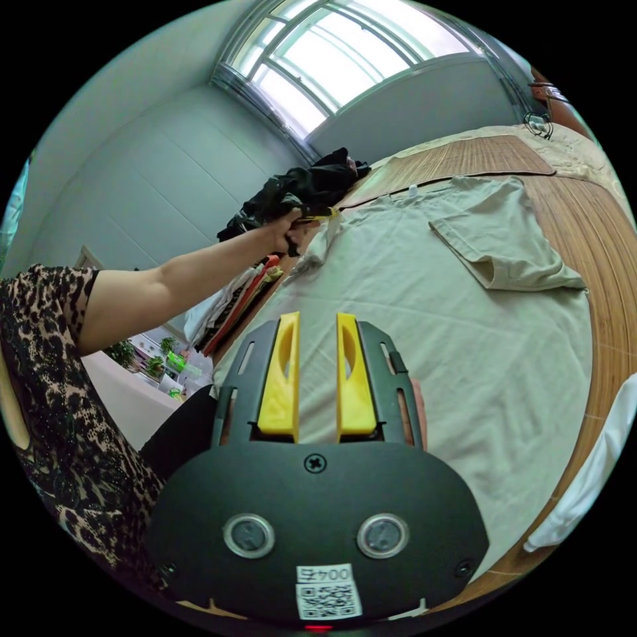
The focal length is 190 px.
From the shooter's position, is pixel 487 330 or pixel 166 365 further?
pixel 166 365

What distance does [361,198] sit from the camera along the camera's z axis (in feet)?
2.062

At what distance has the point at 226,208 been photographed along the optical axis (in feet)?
5.816

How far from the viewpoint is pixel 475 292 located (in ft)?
0.551

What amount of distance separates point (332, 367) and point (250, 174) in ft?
8.702

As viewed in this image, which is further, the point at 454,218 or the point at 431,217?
the point at 431,217

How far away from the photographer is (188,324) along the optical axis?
24.03 inches

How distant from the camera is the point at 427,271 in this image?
23.4 cm

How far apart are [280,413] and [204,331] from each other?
619 millimetres

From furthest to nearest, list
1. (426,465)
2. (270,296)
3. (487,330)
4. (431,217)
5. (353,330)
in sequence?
(270,296) → (431,217) → (487,330) → (353,330) → (426,465)

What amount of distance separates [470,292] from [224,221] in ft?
7.829

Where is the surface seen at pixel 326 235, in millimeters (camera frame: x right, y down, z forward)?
(14, -262, 514)

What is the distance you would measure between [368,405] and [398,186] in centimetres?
69.2

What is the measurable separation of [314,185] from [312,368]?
3.367 feet

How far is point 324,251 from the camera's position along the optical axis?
0.495 meters

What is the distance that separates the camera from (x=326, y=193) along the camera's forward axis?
843 mm

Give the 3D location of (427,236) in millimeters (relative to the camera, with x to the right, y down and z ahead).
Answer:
(187, -153, 274)

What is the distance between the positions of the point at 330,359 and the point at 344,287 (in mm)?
152

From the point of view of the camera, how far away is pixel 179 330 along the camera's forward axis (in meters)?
1.822

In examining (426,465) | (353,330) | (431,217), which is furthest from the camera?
(431,217)

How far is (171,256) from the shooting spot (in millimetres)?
1551

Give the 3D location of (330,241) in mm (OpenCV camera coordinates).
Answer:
(26, -238, 509)
